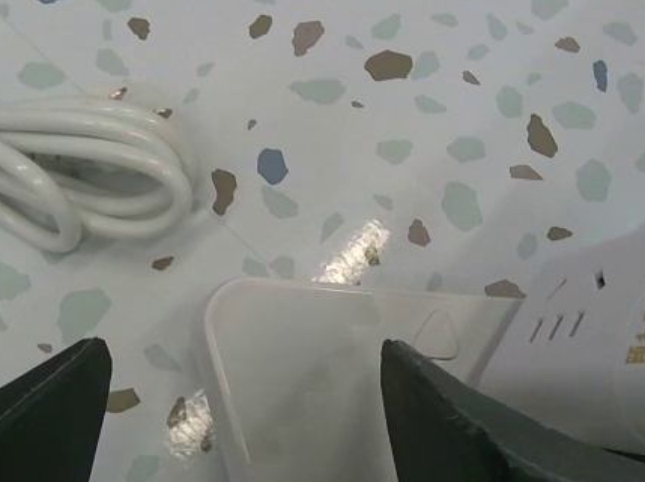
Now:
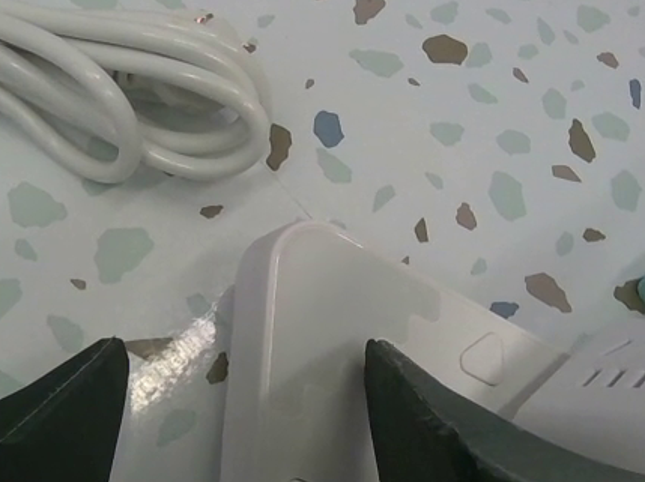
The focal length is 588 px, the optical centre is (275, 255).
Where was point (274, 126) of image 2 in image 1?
[217, 172]
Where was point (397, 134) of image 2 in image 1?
[343, 160]
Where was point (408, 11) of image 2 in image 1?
[348, 33]
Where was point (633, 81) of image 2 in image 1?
[597, 63]
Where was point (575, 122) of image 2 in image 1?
[533, 117]
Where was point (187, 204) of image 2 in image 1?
[139, 260]
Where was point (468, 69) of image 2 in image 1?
[414, 82]
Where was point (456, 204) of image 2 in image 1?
[407, 222]
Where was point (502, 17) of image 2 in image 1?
[449, 20]
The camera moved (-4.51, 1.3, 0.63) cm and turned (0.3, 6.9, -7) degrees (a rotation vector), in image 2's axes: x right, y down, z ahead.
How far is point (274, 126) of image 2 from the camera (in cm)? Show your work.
Same point in image 1: (217, 172)
Lens distortion: small
Corrected for the turn = (217, 172) rotated by (-0.3, -6.9, 7) degrees = (155, 163)
Parallax in x = 155 - 274 = -119 px
Pixels from centre = 155 - 275 = -120 px
Depth = (focal length * move right - pixels from centre * move ahead) / parallax = (588 * (-4.51) - (-120) * 0.63) / (-119) = (-2651.88 - (-75.6)) / (-119) = -2576.28 / (-119) = 21.6 cm
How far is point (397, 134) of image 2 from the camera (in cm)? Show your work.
Same point in image 1: (343, 160)
Lens distortion: small
Corrected for the turn = (343, 160) rotated by (-0.3, -6.9, 7) degrees = (283, 168)
Parallax in x = 283 - 397 = -114 px
Pixels from centre = 283 - 275 = 8 px
Depth = (focal length * move right - pixels from centre * move ahead) / parallax = (588 * (-4.51) - 8 * 0.63) / (-114) = (-2651.88 - 5.04) / (-114) = -2656.92 / (-114) = 23.3 cm
